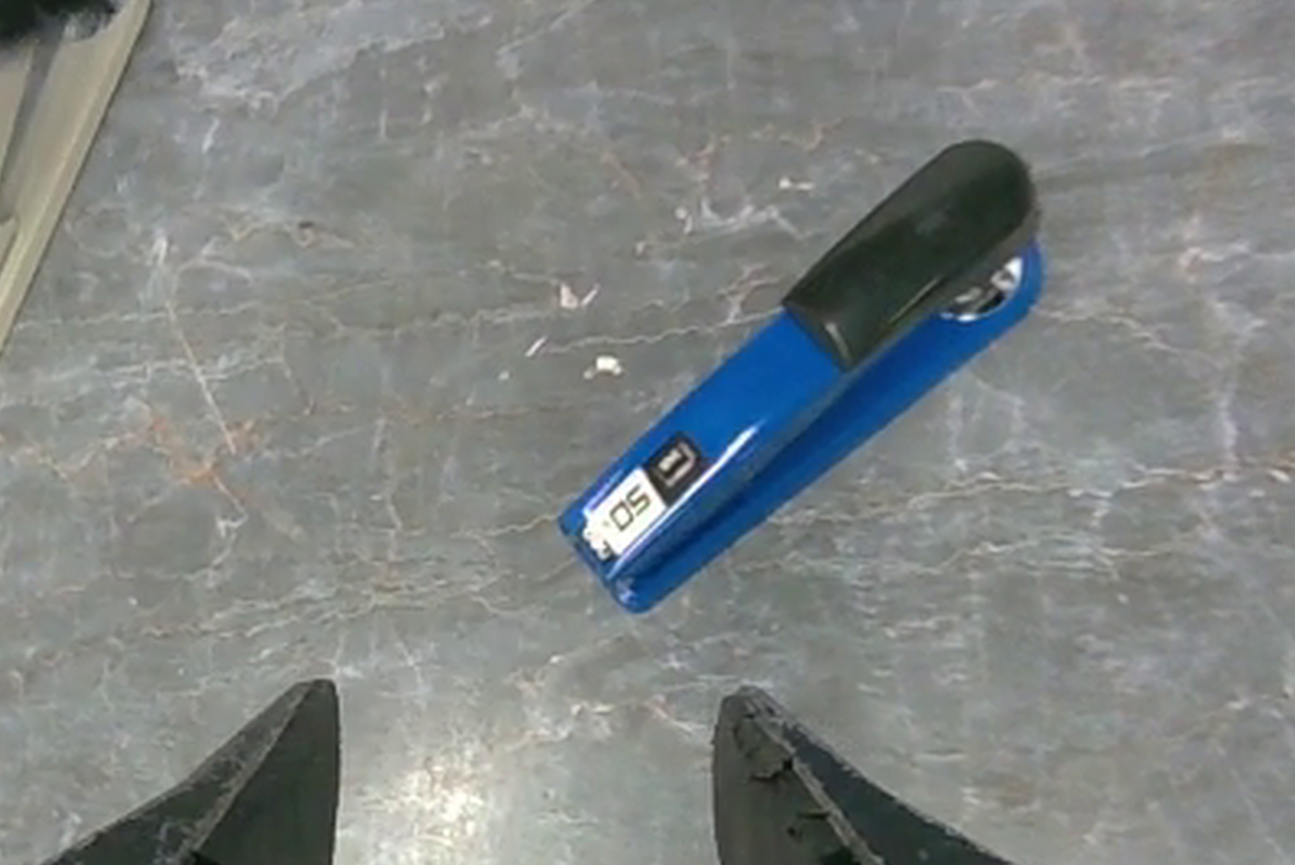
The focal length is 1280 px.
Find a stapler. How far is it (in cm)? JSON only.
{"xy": [941, 269], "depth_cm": 30.4}
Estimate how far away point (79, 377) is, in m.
0.43
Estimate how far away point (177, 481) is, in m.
0.41
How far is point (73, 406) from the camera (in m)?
0.43
